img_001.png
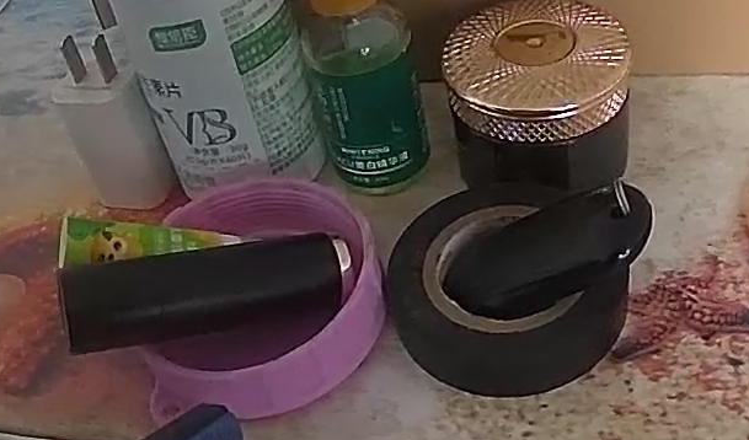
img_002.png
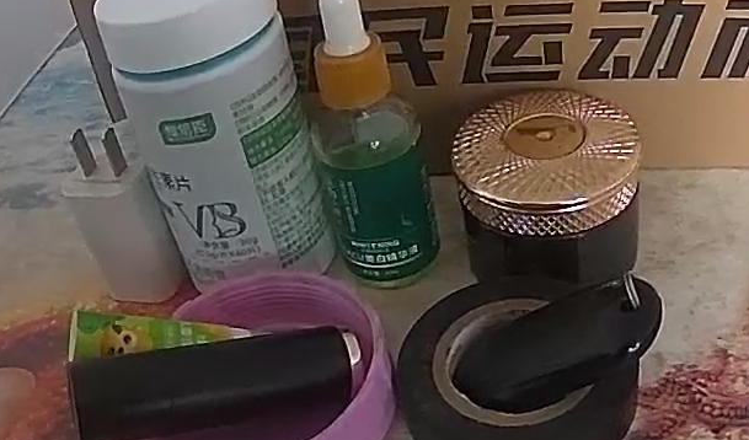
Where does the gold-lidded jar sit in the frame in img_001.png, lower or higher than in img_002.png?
higher
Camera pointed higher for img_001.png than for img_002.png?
no
